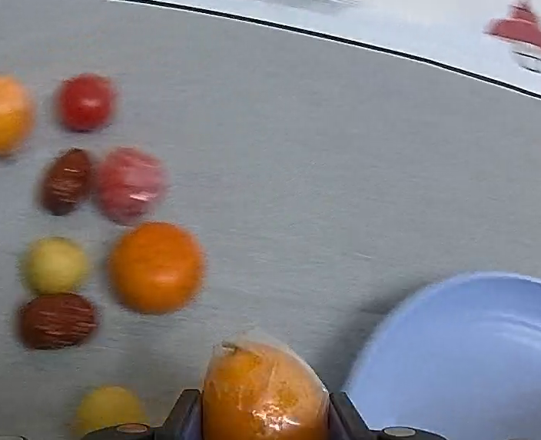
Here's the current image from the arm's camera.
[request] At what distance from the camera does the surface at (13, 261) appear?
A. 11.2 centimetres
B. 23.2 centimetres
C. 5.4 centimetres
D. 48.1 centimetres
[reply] B. 23.2 centimetres
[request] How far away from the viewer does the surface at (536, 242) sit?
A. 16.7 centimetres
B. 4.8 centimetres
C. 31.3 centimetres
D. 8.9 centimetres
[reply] C. 31.3 centimetres
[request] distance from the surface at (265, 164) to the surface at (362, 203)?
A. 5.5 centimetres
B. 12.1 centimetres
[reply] A. 5.5 centimetres
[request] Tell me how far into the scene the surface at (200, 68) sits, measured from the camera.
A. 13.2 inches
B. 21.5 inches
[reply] A. 13.2 inches
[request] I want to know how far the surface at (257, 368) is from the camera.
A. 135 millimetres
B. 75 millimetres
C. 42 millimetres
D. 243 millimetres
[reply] A. 135 millimetres
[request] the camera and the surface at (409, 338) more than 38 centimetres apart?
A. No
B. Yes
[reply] A. No
